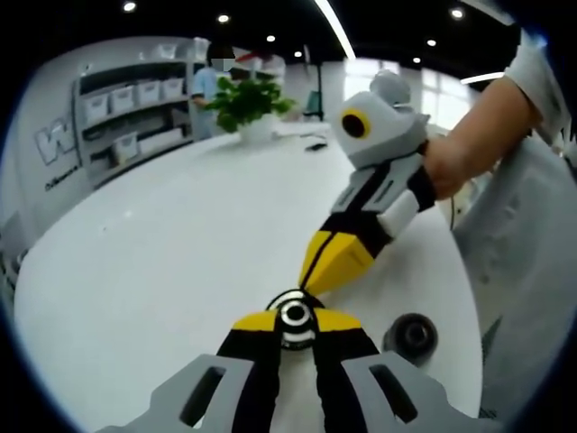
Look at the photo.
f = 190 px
The depth at the wheel at [294, 313] is 12.3 cm.
The range from the camera to the point at [325, 225] is 15.9 cm.
From the viewpoint of this photo, the point at [218, 262] is 19.1 cm away.
The additional distance from the camera to the point at [309, 62], beyond the point at [330, 146], is 82.4 cm.
In camera coordinates, the point at [441, 197] has a depth of 15.8 cm.
In this image, the depth of the point at [286, 261] is roughly 19.3 cm.
